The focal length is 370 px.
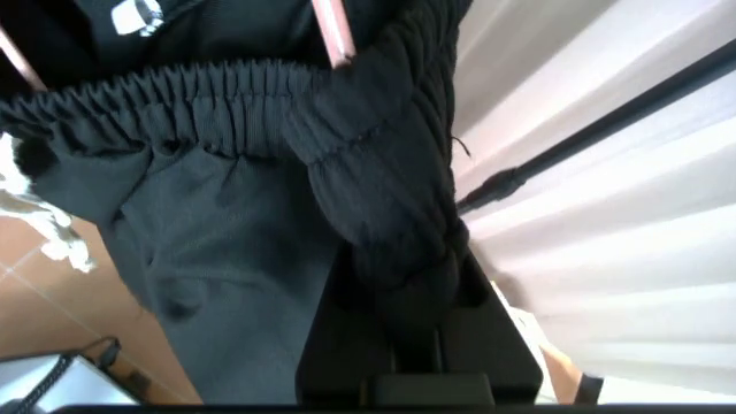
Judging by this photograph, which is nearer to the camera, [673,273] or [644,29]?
[644,29]

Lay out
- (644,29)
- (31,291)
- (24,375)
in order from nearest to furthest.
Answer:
(644,29), (24,375), (31,291)

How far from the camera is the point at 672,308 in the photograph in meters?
0.892

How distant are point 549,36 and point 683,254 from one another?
1.868 feet

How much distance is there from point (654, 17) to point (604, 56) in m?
0.075

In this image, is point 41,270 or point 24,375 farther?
point 41,270

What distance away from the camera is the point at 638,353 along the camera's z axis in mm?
1091

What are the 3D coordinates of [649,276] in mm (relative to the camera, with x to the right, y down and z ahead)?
(673, 161, 859)

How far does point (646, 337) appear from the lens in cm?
101.8

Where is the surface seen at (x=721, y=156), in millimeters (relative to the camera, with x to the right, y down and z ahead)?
(540, -78, 547)

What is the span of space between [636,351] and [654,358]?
4.6 cm

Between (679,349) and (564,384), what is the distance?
0.445m

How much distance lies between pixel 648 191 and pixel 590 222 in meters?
0.164

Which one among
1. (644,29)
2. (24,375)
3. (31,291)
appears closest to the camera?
(644,29)

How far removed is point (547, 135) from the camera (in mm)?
696

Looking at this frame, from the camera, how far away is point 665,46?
1.533 feet

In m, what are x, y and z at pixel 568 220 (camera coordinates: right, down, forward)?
(0.479, 0.028, 0.860)

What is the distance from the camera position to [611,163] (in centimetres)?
67.0

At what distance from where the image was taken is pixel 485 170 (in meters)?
0.880

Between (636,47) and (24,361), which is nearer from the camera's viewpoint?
(636,47)

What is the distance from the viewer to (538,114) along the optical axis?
665 millimetres

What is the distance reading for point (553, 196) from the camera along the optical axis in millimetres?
820

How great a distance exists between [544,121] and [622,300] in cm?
63.3
